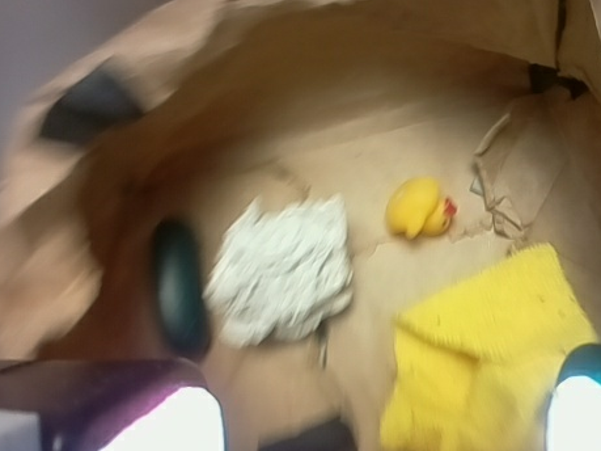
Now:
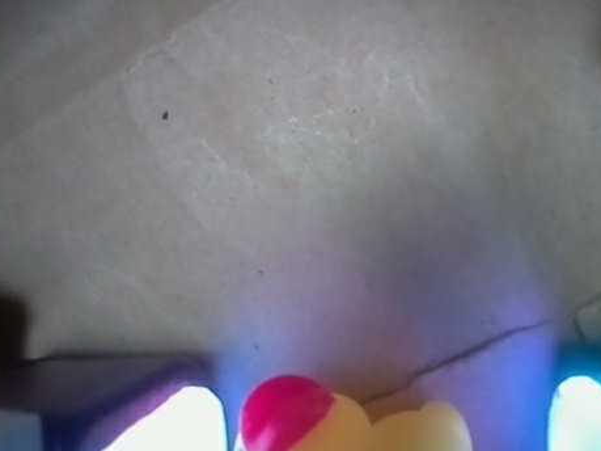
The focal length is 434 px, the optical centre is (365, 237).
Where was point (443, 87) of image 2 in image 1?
[427, 167]
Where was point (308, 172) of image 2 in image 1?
[389, 179]
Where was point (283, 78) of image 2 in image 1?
[389, 155]
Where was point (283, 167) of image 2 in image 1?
[383, 176]
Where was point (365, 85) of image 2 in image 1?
[408, 162]
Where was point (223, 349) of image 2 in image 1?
[354, 217]
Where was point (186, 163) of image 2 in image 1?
[359, 169]
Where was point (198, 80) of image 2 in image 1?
[367, 150]
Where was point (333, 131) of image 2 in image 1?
[397, 171]
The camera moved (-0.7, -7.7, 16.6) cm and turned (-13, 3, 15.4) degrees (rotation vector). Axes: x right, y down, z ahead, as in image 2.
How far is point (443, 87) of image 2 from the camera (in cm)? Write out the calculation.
Match in image 1: (427, 167)
Lens distortion: small
Corrected for the turn = (427, 167) rotated by (13, -3, -15.4) degrees = (372, 50)
Parallax in x = 372 - 443 = -71 px
Pixels from centre = 372 - 365 = 7 px
Depth = (focal length * move right - pixels from centre * move ahead) / parallax = (434 * (-0.7) - 7 * 16.6) / (-71) = (-303.8 - 116.2) / (-71) = -420 / (-71) = 5.9 cm
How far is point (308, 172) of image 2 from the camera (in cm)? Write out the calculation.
Match in image 1: (389, 179)
Lens distortion: small
Corrected for the turn = (389, 179) rotated by (13, -3, -15.4) degrees = (336, 74)
Parallax in y = 74 - 172 = -98 px
Pixels from centre = 74 - 237 = -163 px
Depth = (focal length * move down - pixels from centre * move ahead) / parallax = (434 * (-7.7) - (-163) * 16.6) / (-98) = (-3341.8 - (-2705.8)) / (-98) = -636 / (-98) = 6.5 cm
